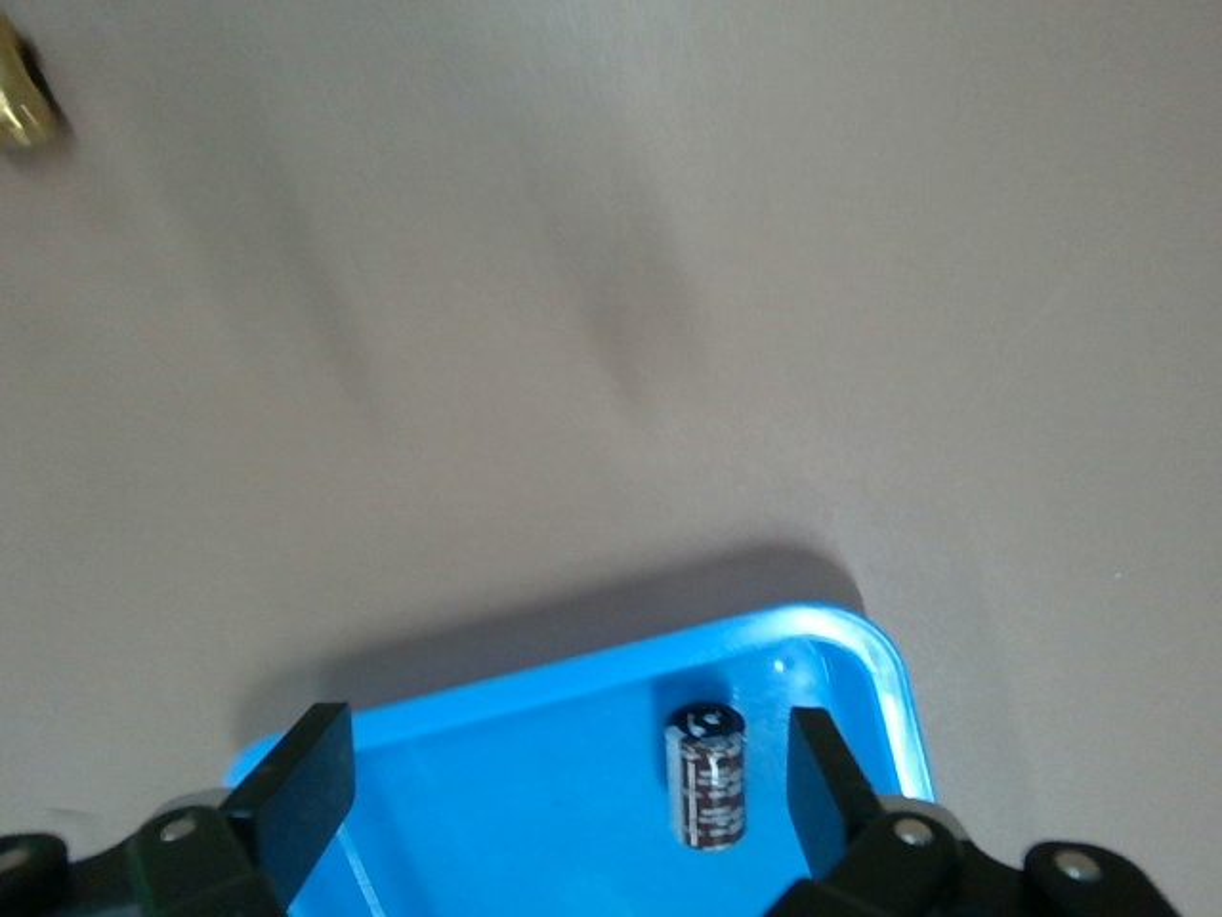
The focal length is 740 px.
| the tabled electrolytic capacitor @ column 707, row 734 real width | 27mm |
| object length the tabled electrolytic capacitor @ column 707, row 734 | 53mm |
